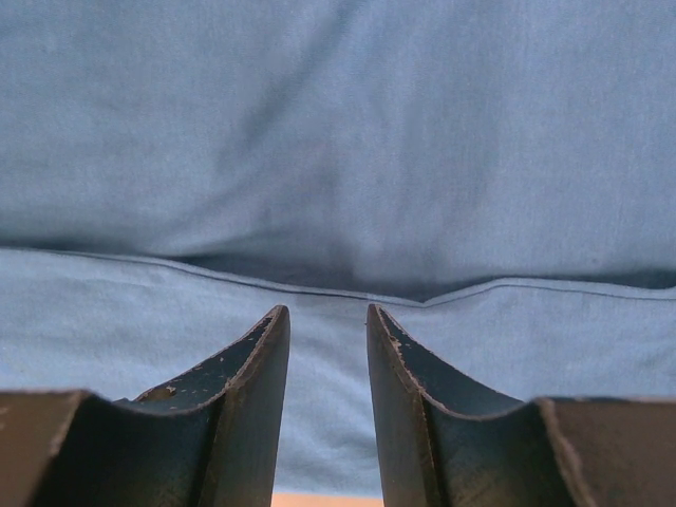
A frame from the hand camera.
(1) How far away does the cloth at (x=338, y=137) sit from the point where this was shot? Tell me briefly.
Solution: Roughly 16.1cm from the viewpoint.
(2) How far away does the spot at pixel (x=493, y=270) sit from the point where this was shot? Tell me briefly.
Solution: Roughly 17.7cm from the viewpoint.
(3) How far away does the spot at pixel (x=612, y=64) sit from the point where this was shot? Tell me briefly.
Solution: Roughly 15.4cm from the viewpoint.
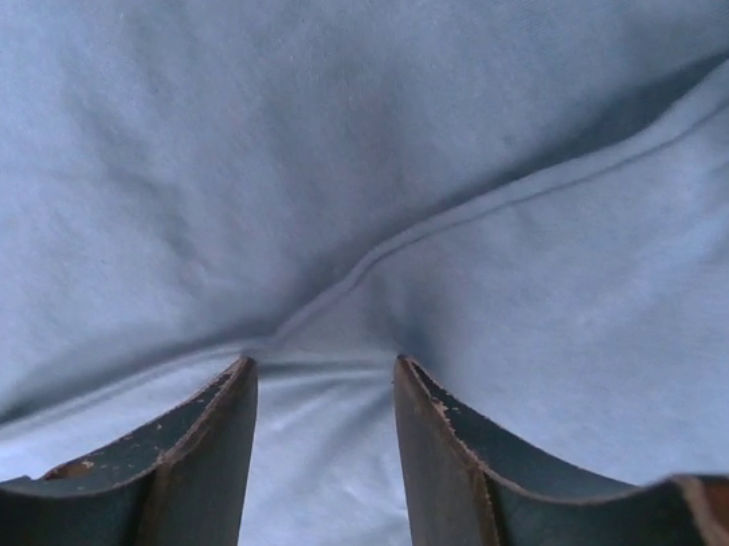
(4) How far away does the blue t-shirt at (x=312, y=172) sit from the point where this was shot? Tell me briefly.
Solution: Roughly 13.1cm from the viewpoint.
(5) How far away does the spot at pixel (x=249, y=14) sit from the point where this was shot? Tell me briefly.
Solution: Roughly 11.9cm from the viewpoint.
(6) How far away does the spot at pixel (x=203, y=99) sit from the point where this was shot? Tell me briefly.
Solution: Roughly 12.7cm from the viewpoint.
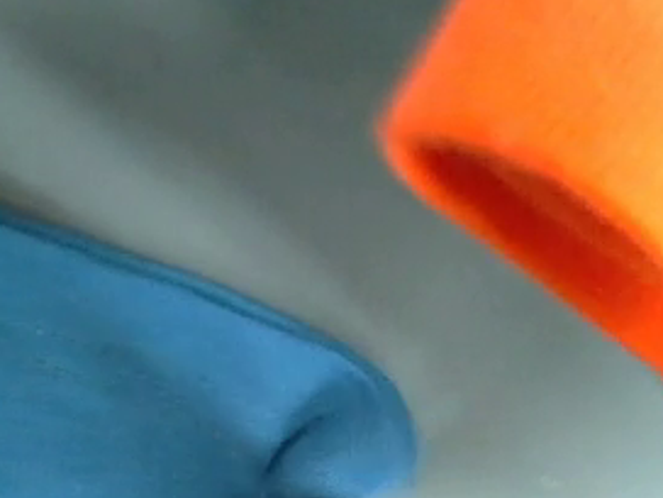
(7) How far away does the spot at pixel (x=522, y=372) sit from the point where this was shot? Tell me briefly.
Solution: Roughly 15.2cm from the viewpoint.
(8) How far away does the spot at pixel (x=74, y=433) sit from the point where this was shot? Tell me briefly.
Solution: Roughly 15.1cm from the viewpoint.
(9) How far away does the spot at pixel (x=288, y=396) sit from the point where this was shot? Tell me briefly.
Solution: Roughly 14.9cm from the viewpoint.
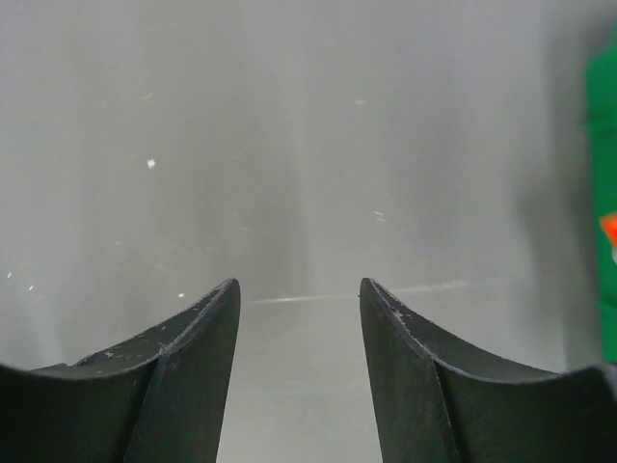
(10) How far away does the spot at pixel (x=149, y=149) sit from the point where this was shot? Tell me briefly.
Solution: Roughly 29.7cm from the viewpoint.
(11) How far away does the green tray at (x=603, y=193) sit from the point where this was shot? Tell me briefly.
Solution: Roughly 26.2cm from the viewpoint.
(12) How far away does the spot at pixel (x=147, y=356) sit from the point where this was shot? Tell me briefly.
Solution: Roughly 7.6cm from the viewpoint.
